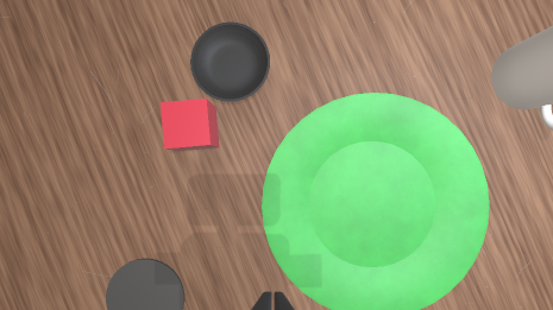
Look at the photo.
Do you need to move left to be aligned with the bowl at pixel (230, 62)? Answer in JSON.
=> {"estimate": true}
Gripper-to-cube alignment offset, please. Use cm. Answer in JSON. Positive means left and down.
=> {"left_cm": 9.1, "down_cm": -9.0}
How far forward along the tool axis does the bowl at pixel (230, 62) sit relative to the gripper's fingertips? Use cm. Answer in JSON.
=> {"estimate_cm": 26.5}
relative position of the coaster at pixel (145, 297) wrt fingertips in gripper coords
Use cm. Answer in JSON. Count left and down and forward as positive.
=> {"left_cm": 15.7, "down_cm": 11.7, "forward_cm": 25.7}
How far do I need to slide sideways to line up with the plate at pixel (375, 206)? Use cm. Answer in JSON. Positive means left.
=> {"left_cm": -12.3}
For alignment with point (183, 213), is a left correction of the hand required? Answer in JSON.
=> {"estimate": true}
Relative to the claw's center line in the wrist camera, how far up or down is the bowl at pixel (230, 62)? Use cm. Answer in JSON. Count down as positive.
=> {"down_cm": -17.1}
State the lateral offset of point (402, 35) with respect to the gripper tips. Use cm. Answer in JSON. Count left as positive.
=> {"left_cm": -15.8}
